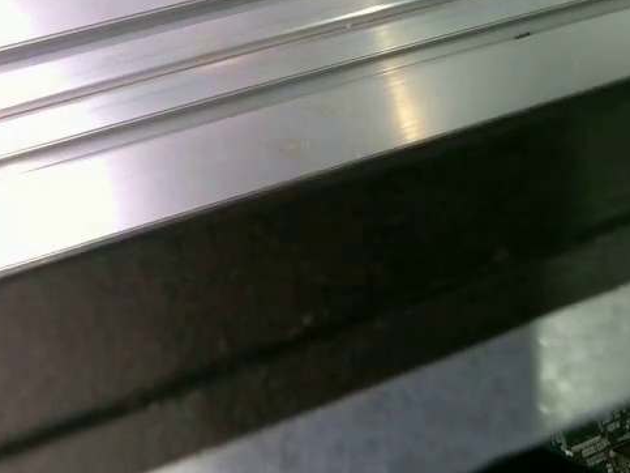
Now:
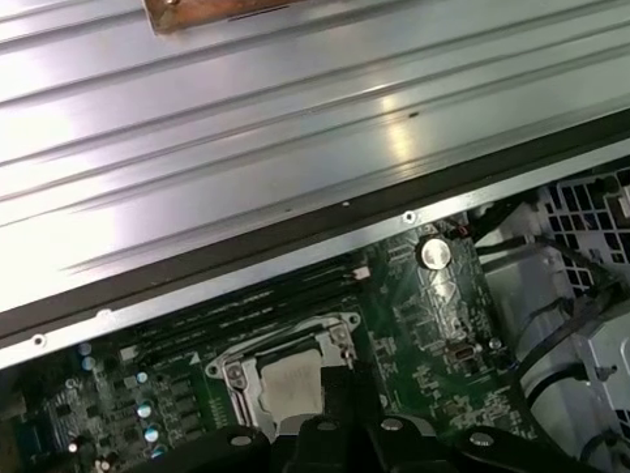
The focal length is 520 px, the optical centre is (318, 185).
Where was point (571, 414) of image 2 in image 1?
out of view
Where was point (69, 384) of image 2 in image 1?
out of view
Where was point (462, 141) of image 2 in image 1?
[604, 81]
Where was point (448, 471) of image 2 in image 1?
on the gripper
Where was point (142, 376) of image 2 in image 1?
out of view
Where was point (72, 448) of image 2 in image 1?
out of view
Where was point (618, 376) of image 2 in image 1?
out of view
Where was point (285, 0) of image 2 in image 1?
out of view
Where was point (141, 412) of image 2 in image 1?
out of view
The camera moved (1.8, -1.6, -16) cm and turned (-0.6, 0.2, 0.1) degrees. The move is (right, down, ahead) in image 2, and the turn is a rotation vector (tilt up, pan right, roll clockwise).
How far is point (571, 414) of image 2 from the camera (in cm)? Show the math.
In image 1: out of view, so can't triangulate
Depth by eye ≈ 36.6 cm
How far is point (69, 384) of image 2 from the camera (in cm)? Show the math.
In image 1: out of view, so can't triangulate
Depth by eye ≈ 30.9 cm
